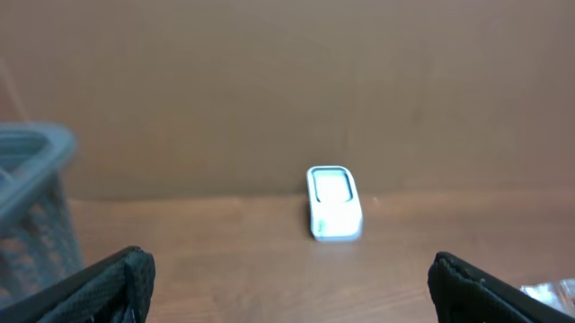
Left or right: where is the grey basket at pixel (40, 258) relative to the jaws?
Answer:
For the grey basket at pixel (40, 258), it's left.
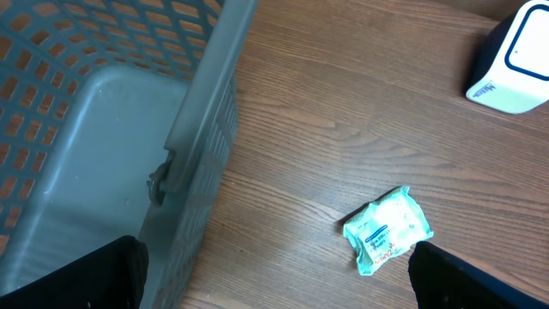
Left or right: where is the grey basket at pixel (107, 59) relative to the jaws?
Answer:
For the grey basket at pixel (107, 59), it's left.
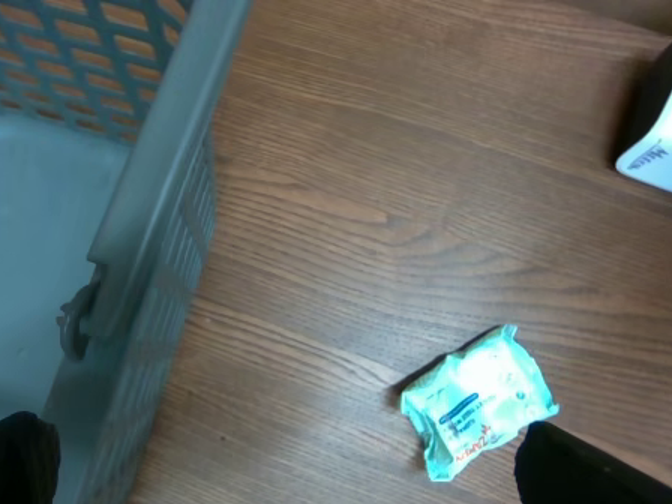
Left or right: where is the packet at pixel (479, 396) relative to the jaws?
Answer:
For the packet at pixel (479, 396), it's right.
